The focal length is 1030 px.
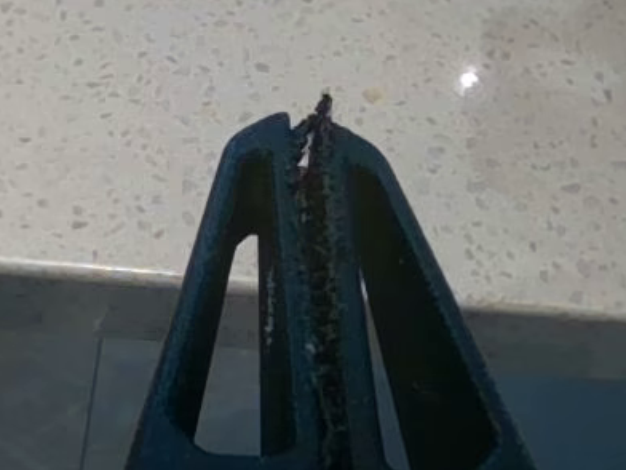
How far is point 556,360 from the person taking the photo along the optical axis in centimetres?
28.2

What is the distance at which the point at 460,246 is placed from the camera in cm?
27.0

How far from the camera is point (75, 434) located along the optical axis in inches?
43.07

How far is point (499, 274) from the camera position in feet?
0.88

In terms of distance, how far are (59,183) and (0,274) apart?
2.9cm

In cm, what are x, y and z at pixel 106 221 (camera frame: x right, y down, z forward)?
(-5.3, -0.4, 26.2)

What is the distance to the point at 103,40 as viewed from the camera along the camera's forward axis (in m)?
0.29

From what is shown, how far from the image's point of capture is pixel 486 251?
0.884 ft

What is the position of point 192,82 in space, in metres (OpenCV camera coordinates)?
(-0.034, -0.043, 0.287)

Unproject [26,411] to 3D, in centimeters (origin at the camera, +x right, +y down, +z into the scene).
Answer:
(-31.2, 19.2, 110.1)

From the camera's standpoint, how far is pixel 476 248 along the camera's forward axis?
0.885 ft

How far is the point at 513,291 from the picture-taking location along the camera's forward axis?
265mm

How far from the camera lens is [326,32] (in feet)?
0.99

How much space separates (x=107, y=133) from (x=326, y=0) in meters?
0.08
